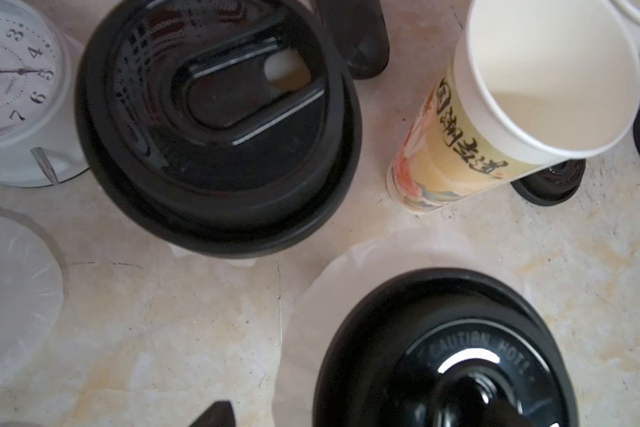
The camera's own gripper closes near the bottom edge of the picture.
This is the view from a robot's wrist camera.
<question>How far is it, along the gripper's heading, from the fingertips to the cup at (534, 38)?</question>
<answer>That'd be 13cm.</answer>
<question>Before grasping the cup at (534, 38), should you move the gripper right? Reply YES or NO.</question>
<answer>YES.</answer>
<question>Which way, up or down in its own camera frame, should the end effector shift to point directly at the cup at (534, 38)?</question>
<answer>That's a move up.</answer>
